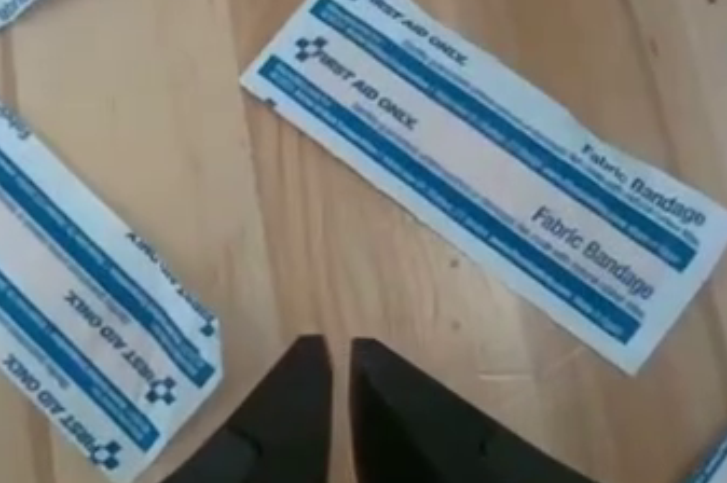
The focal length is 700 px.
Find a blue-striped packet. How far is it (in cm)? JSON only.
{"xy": [600, 238], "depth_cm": 13.1}
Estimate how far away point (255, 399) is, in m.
0.082
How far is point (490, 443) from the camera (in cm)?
7.1
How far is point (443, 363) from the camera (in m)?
0.127
